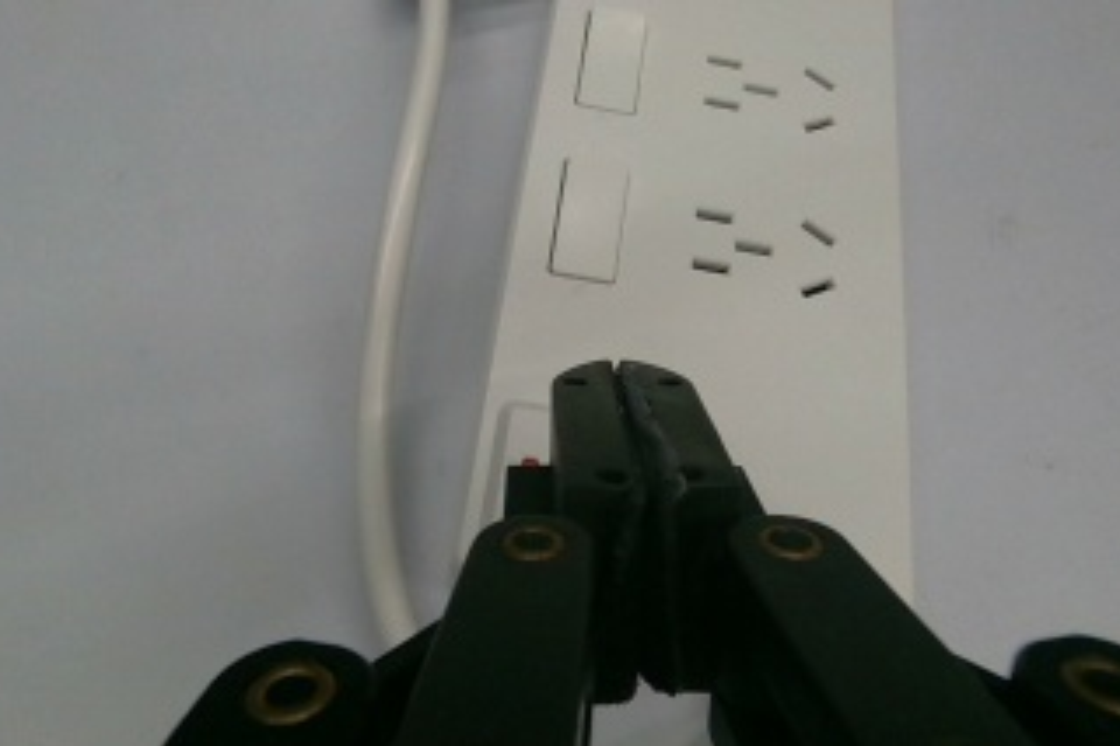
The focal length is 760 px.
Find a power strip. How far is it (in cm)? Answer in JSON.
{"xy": [705, 260], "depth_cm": 15.9}
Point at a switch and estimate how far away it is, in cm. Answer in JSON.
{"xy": [610, 61], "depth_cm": 17.4}
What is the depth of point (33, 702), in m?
0.139
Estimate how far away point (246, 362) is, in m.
0.166
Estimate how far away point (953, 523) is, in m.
0.171
